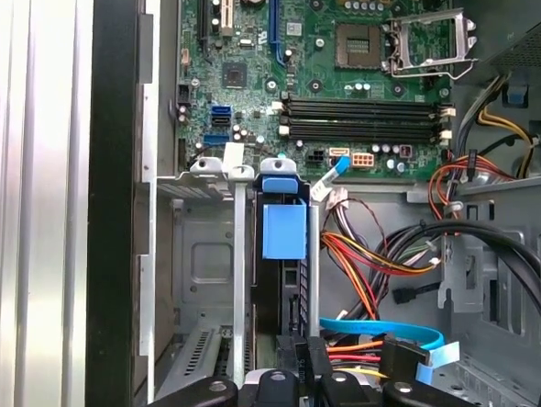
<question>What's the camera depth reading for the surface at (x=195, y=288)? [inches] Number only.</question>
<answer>12.6</answer>
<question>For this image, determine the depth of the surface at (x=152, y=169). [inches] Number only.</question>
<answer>6.4</answer>
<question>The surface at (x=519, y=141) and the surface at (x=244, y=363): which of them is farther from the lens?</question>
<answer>surface at (x=519, y=141)</answer>
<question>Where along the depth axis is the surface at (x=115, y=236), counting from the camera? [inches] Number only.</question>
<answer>6.0</answer>
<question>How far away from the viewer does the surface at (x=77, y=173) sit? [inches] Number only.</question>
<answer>12.8</answer>
